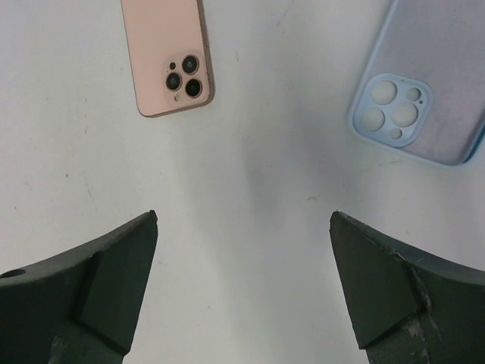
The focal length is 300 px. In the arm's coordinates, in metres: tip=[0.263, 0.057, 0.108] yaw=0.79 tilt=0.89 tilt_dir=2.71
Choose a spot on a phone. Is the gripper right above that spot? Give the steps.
Phone: at (165, 29)
Going straight down, the gripper lands at: (285, 199)
Offset right in the image: about -0.099 m
Offset up in the image: about 0.137 m
Image right, in the arm's axes = (cos(yaw), sin(yaw)) = (cos(0.79), sin(0.79)) = (0.704, 0.710)
Image up, in the arm's axes = (-sin(yaw), cos(yaw)) = (-0.710, 0.704)
Move = offset right * image right + offset up * image up = -0.099 * (0.704, 0.710) + 0.137 * (-0.710, 0.704) = (-0.167, 0.026) m
New position = tip + move = (0.263, 0.057) + (-0.167, 0.026) = (0.096, 0.083) m
Length of the move = sqrt((-0.167)^2 + 0.026^2) = 0.169 m
Lined up (within 0.02 m)? 0.169 >= 0.02, so no
